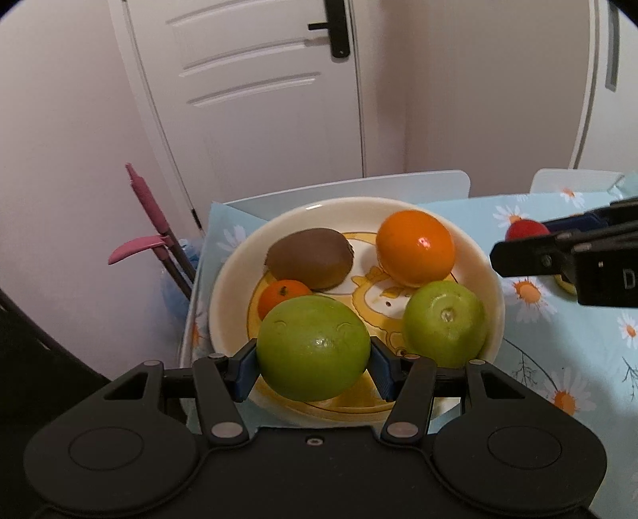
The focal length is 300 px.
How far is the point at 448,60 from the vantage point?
604mm

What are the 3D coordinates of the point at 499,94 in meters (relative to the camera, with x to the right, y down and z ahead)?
(0.408, -0.407, 0.475)

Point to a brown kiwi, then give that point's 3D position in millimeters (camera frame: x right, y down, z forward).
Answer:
(311, 260), at (-3, -12, 211)

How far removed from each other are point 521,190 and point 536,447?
2.164 feet

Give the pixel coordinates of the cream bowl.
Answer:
(492,275)

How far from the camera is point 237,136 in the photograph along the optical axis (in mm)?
1016

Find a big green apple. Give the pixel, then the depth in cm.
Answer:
(313,347), 11.7 cm

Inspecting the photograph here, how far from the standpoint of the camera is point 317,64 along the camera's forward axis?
852 millimetres

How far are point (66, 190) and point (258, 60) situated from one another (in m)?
0.742

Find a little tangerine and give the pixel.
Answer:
[283,298]

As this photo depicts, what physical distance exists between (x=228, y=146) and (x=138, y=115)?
1.277 ft

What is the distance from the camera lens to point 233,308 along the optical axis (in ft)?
0.675

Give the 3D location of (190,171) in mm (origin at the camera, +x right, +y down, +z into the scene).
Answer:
(-511, -432, 1084)

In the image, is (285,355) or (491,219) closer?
(285,355)

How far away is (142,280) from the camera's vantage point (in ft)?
2.803

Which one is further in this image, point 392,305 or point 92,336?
point 92,336

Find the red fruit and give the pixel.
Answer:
[526,230]

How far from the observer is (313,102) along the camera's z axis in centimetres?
95.6

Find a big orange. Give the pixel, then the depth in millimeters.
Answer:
(414, 249), 188 millimeters

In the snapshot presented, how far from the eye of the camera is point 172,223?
1.130 m

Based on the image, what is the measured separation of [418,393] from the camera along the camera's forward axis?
76 mm

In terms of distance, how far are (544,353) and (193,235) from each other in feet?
4.512

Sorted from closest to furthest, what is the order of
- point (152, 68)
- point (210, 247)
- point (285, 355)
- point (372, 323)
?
1. point (285, 355)
2. point (372, 323)
3. point (210, 247)
4. point (152, 68)
